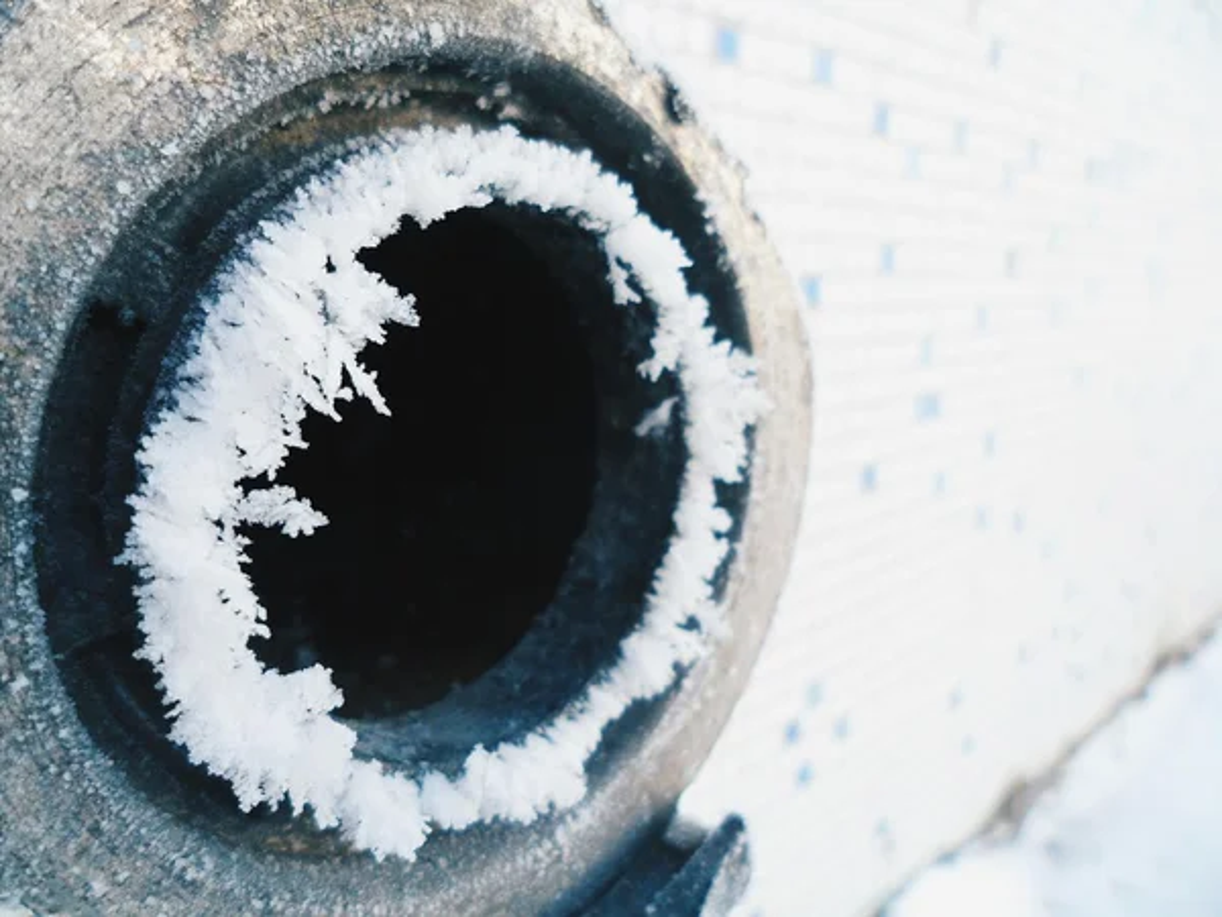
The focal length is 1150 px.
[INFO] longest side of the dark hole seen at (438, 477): 87 mm.
